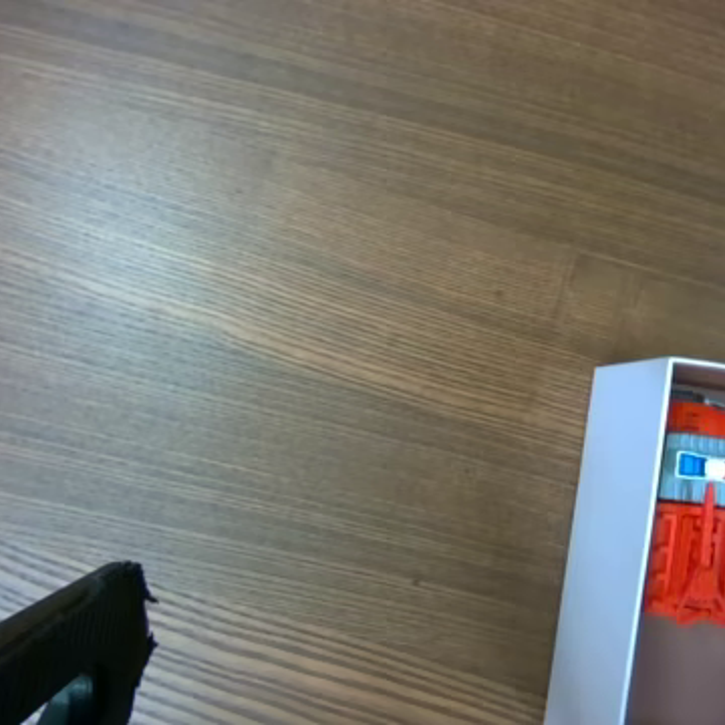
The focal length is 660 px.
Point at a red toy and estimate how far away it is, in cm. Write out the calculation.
Pixel: (707, 490)
Edge pixels: (691, 622), (715, 404)
Apparent size = sqrt((715 - 691)**2 + (622 - 404)**2) = 219 px
Actual size ~ 9.7 cm
Depth = focal length * actual size / apparent size = 660 * 9.7 / 219 = 29.2 cm
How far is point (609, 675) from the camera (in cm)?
26.0
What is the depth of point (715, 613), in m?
0.27
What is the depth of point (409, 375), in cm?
33.2
